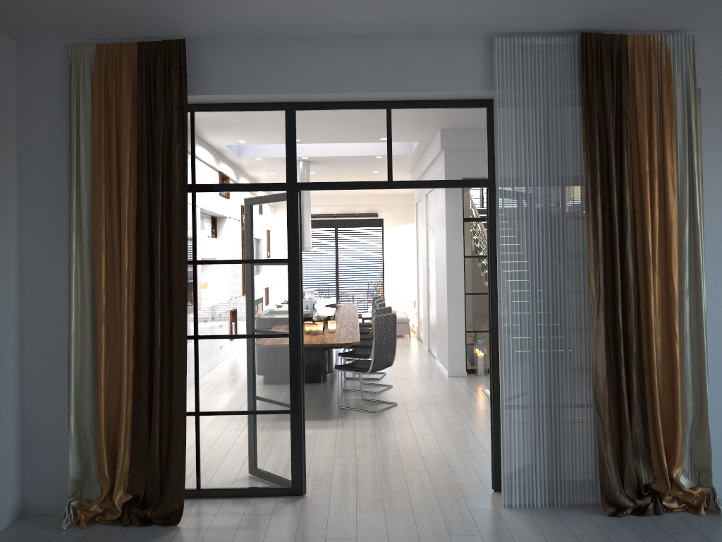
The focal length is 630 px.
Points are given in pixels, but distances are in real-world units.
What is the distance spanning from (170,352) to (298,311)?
34.4 inches

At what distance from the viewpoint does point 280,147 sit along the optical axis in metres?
4.31

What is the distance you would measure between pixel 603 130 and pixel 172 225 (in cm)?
281

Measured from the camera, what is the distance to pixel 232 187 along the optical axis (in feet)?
14.1

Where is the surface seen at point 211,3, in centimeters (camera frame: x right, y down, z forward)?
(-85, -142, 354)

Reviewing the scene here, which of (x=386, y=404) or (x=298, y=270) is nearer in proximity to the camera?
(x=298, y=270)

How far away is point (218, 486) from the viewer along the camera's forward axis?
429cm

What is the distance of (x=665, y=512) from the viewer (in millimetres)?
3901

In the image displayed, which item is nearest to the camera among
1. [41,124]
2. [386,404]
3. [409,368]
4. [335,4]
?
[335,4]

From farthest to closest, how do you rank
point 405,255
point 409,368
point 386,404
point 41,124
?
point 405,255
point 409,368
point 386,404
point 41,124

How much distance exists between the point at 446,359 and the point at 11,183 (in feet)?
19.9

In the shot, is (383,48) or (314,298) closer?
(383,48)

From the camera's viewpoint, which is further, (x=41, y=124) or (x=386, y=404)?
(x=386, y=404)

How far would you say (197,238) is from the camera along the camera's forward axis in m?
4.30

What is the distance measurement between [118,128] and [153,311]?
3.95ft

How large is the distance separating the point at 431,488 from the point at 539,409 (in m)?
0.97

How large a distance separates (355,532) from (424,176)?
232 centimetres

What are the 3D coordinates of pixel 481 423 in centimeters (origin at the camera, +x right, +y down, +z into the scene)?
(118, 164, 608)

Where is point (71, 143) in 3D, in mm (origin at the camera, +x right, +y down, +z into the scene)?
(-1873, -718, 4046)

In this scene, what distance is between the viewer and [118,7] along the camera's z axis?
3.57 meters

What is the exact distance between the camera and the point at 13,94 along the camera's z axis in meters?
4.04

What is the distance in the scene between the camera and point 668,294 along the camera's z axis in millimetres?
3997

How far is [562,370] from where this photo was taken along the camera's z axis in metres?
4.06
